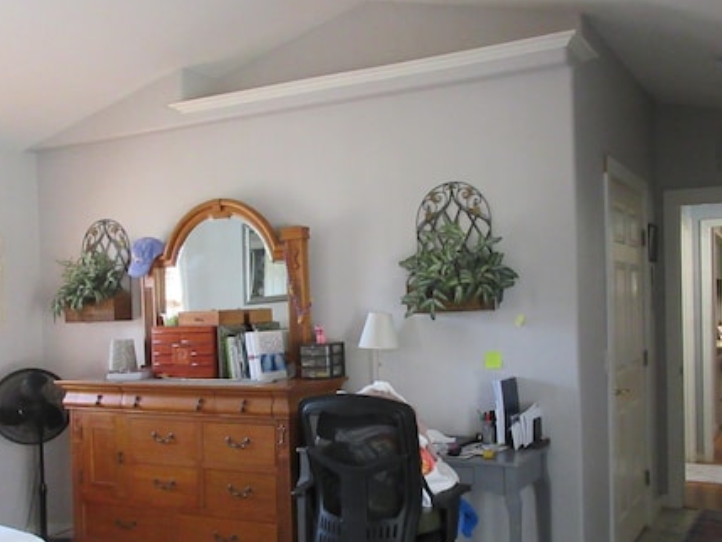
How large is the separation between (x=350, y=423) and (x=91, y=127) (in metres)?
2.70

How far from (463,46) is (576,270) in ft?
3.85

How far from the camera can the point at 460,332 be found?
3.65 meters

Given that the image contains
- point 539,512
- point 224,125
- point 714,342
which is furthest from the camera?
point 714,342

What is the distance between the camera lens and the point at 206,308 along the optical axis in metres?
4.30

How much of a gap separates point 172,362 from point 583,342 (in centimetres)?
208

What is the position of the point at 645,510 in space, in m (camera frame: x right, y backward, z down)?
(1.68, -4.54, 1.42)

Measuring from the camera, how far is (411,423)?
278 cm

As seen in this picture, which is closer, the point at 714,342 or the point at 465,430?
the point at 465,430

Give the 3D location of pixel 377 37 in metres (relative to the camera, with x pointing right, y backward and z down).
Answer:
(0.09, -3.96, -1.14)

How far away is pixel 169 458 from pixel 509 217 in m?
2.01

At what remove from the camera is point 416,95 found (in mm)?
3793

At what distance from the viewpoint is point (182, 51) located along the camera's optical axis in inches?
163

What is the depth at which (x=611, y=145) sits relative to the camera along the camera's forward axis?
3.99 m

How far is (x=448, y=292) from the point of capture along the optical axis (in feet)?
11.3

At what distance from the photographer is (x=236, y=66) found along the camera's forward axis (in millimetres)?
4378

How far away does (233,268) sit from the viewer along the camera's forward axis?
13.8 ft

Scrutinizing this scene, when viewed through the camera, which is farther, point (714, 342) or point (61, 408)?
point (714, 342)

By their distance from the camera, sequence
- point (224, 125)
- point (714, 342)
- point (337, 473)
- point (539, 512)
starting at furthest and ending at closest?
point (714, 342)
point (224, 125)
point (539, 512)
point (337, 473)

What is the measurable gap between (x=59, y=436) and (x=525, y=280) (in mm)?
2997

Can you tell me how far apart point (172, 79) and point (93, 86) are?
407 millimetres

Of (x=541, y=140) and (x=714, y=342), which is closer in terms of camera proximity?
(x=541, y=140)

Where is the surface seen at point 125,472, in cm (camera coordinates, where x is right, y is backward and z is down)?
(-119, -404, 102)
